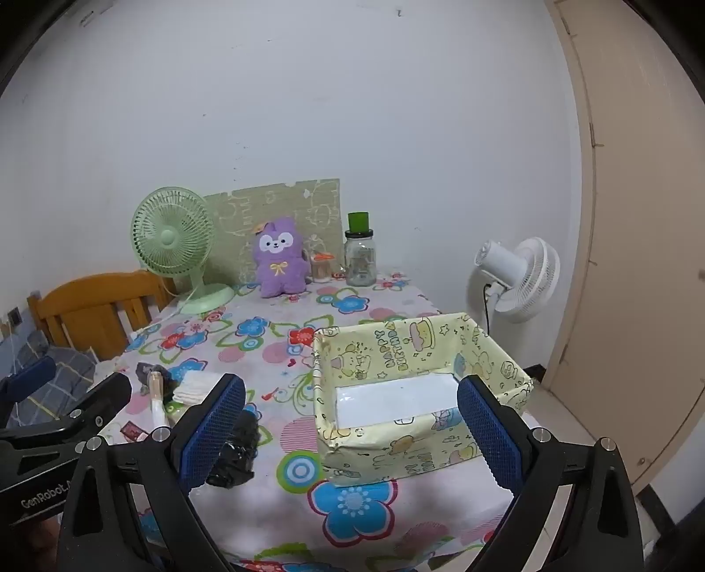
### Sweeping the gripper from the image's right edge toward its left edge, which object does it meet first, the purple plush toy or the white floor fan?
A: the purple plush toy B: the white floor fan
B

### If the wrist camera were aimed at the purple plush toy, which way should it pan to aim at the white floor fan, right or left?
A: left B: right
B

